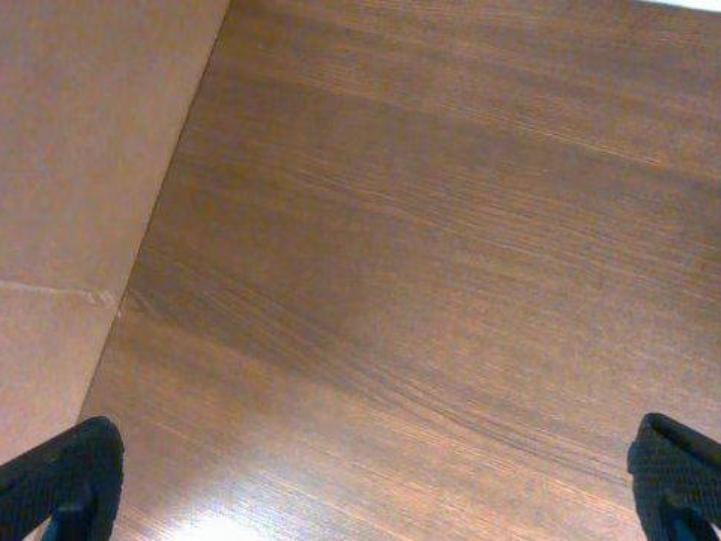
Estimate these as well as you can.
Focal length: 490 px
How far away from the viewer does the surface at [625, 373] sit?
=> approx. 38.6 centimetres
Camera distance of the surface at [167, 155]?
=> approx. 53.2 centimetres
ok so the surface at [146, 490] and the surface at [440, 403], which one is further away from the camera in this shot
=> the surface at [146, 490]
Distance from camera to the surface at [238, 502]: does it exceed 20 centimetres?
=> yes
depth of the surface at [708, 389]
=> approx. 36.7 centimetres
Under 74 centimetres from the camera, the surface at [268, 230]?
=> yes
